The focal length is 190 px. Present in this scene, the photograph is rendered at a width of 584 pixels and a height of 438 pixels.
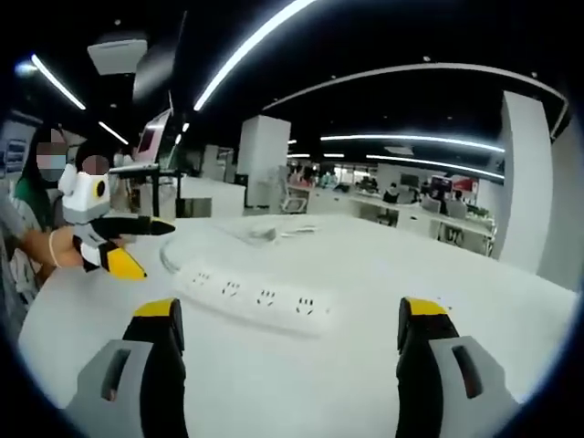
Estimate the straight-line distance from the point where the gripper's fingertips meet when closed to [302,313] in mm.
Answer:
76

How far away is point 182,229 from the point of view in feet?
1.602

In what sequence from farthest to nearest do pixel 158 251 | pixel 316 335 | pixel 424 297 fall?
pixel 158 251 → pixel 424 297 → pixel 316 335

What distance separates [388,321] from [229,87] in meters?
4.454

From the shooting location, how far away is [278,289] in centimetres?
21.8

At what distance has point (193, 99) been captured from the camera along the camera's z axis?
11.728 feet

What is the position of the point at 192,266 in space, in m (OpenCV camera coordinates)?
(-0.139, 0.069, 0.244)

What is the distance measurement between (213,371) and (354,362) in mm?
133

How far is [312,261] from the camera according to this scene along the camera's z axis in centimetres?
39.3

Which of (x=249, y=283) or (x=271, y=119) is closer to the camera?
(x=249, y=283)

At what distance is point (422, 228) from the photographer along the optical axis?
182.4cm

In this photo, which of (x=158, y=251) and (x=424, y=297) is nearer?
(x=424, y=297)

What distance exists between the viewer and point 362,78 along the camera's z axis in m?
2.429

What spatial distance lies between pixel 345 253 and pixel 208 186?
1.996 m

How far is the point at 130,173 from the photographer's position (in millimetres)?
558

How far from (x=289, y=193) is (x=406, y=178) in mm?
3019

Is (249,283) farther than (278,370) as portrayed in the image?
Yes

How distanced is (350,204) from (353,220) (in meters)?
1.817

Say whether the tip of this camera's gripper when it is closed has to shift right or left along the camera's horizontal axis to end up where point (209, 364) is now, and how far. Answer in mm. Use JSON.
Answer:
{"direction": "left", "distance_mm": 84}

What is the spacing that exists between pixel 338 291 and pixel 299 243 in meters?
0.227

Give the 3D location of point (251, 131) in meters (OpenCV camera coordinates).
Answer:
(-1.011, -2.220, 4.537)

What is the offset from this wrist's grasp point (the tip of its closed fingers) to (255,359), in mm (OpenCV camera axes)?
(-45, 77, 15)

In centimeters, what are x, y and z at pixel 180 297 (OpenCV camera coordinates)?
(-14.7, 10.6, 21.1)

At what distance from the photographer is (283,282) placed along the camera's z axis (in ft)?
0.971

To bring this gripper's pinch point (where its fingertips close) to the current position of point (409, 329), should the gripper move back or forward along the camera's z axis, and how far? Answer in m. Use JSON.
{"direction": "back", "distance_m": 0.065}

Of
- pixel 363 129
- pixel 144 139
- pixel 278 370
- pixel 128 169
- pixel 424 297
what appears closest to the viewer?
pixel 278 370

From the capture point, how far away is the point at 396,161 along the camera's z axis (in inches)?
173.72
